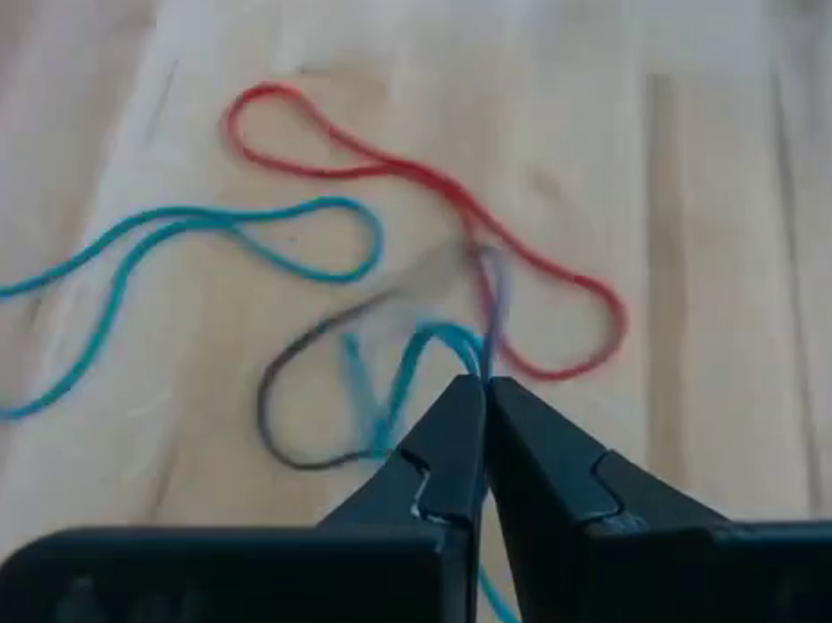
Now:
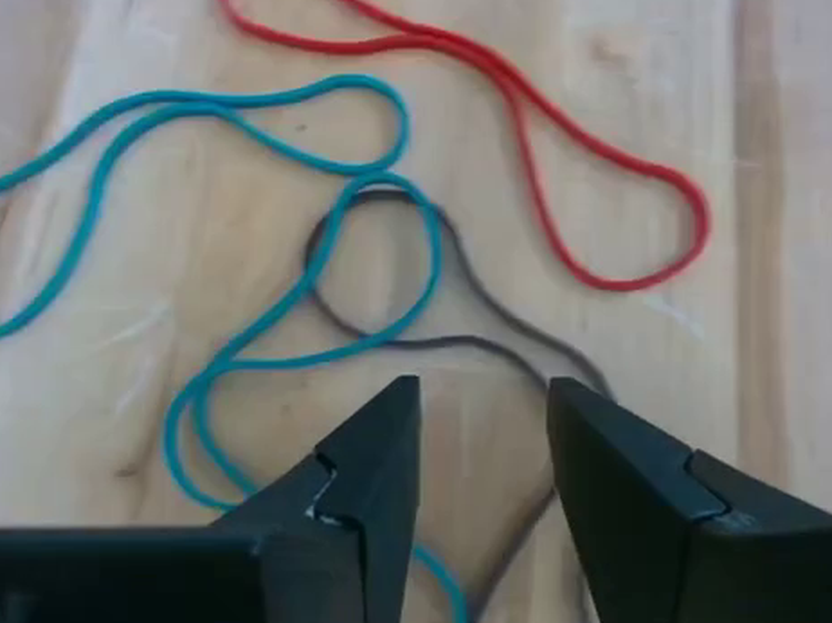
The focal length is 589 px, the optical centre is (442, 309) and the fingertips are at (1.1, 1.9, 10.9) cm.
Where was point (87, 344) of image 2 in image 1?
[104, 421]
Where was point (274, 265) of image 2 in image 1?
[266, 357]
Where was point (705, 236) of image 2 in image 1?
[622, 335]
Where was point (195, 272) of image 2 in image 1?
[199, 362]
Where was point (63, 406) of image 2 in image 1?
[81, 474]
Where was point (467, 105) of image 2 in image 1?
[429, 224]
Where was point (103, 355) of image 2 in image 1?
[118, 430]
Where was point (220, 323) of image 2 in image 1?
[219, 406]
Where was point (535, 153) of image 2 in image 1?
[486, 266]
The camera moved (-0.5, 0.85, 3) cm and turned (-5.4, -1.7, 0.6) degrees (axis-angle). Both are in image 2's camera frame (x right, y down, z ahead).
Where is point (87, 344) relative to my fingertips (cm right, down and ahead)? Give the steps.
Match in image 1: (104, 421)
Lens distortion: small
Corrected for the turn = (104, 421) rotated by (5.4, 1.7, -0.6) degrees = (132, 366)
Shift in x = 132 − 87 = 45 px
Pixels from centre = 132 − 442 = -310 px
Depth = (focal length × move right − pixels from centre × move ahead) / shift = (589 × (-0.5) − (-310) × 3) / 45 = (-294.5 − (-930)) / 45 = 635.5 / 45 = 14.1 cm
Right of the camera = (x − centre x) × depth / focal length = (87 − 442) × 14.1 / 589 = -8.5 cm
Down from the camera = (y − centre y) × depth / focal length = (344 − 309) × 14.1 / 589 = 0.8 cm
From the fingertips = (right, down, depth) − fingertips = (-8.5, 0.8, 14.1) − (1.1, 1.9, 10.9) = (-9.6, -1.1, 3.2) cm
If I closed now, would that point be between the fingertips? no
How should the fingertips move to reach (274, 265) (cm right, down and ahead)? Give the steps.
Match in image 1: (266, 357)
Lens distortion: small
Corrected for the turn = (266, 357) rotated by (5.4, 1.7, -0.6) degrees = (286, 303)
Shift in y = 303 − 265 = 38 px
Pixels from centre = 303 − 309 = -6 px
Depth = (focal length × move down − pixels from centre × move ahead) / shift = (589 × 0.85 − (-6) × 3) / 38 = (500.65 − (-18)) / 38 = 518.65 / 38 = 13.6 cm
Right of the camera = (x − centre x) × depth / focal length = (274 − 442) × 13.6 / 589 = -3.9 cm
Down from the camera = (y − centre y) × depth / focal length = (265 − 309) × 13.6 / 589 = -1.0 cm
From the fingertips = (right, down, depth) − fingertips = (-3.9, -1.0, 13.6) − (1.1, 1.9, 10.9) = (-5.0, -2.9, 2.7) cm
If I closed now, would that point be between the fingertips? no
